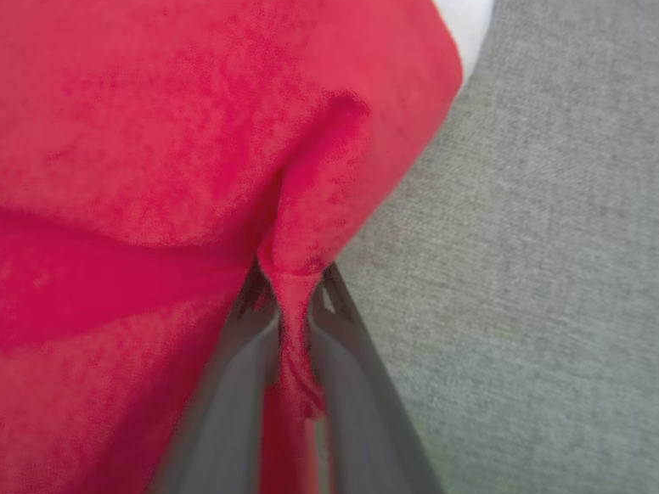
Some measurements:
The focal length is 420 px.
* **the surface at <580, 160> / the surface at <516, 328> distance (cm):** 4.9
* **camera depth of the surface at <460, 471> (cm):** 10.0
* **the surface at <520, 308> depth from viewpoint (cm):** 10.7
